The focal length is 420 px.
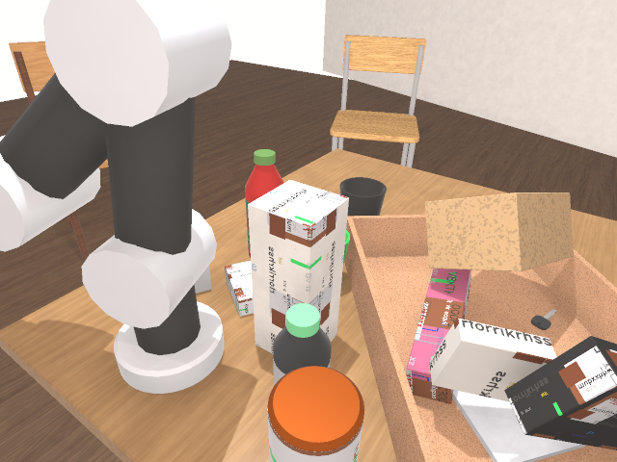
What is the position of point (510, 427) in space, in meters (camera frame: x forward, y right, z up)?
(0.412, 0.200, -0.195)

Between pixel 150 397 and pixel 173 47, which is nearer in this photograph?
pixel 173 47

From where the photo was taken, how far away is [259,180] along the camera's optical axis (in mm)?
585

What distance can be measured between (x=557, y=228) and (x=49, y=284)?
183.4cm

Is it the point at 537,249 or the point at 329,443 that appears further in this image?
the point at 537,249

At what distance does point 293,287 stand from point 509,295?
35.1 cm

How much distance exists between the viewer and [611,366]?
29.3cm

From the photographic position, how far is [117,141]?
0.318m

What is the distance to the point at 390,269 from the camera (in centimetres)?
64.1

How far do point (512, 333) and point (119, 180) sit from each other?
1.189ft

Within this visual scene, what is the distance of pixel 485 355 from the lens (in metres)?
0.362

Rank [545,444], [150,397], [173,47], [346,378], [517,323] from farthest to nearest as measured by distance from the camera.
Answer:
[517,323] > [150,397] > [545,444] > [346,378] > [173,47]

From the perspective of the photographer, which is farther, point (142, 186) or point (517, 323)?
point (517, 323)

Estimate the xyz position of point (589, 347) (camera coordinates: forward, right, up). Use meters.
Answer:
(0.309, 0.209, -0.087)

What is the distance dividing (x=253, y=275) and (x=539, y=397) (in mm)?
284

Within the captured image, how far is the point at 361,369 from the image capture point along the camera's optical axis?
48.0cm

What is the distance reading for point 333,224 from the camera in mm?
410

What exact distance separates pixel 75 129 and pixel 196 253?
0.507 ft

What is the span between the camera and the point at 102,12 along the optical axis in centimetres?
25.4

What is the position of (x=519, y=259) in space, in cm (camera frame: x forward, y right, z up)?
(42.2, 21.4, -2.9)

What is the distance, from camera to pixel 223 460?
1.265ft

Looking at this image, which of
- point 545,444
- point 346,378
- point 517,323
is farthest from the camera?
point 517,323

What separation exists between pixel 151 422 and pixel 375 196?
419 millimetres
